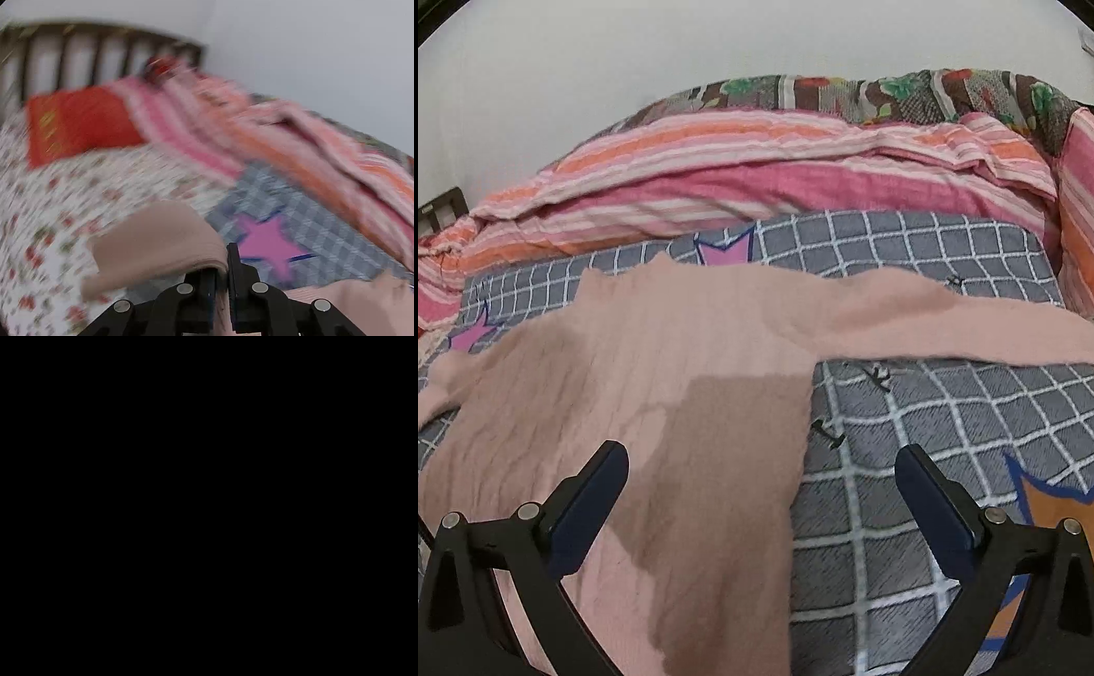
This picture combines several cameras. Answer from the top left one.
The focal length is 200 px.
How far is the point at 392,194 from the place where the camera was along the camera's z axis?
0.30m

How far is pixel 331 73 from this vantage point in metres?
0.57

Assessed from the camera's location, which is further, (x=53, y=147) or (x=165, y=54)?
(x=165, y=54)

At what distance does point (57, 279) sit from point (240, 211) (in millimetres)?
316

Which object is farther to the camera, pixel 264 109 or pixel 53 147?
pixel 264 109

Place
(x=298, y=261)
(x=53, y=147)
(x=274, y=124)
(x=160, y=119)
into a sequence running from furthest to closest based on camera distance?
1. (x=160, y=119)
2. (x=274, y=124)
3. (x=53, y=147)
4. (x=298, y=261)

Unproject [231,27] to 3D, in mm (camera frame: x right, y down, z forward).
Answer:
(100, -673, 789)

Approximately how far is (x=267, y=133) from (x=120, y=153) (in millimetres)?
351

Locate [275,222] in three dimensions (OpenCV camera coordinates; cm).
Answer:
(13.0, 10.2, 35.8)

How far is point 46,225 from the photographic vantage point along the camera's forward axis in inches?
8.32

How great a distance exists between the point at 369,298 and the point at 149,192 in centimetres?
45.3

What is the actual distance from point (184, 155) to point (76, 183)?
263 millimetres

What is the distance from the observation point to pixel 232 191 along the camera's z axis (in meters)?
0.40

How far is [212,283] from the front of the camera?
0.239 feet

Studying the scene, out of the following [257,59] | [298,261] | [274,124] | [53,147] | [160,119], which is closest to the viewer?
[298,261]

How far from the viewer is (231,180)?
1.409 feet

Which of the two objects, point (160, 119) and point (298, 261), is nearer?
point (298, 261)

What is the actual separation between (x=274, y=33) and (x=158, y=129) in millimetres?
631

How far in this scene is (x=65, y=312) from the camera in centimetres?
12.9

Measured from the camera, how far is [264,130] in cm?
47.8

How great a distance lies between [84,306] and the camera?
0.14 m

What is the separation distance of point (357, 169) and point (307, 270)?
0.819ft

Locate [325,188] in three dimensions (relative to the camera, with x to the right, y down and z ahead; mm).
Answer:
(256, 37, 385)
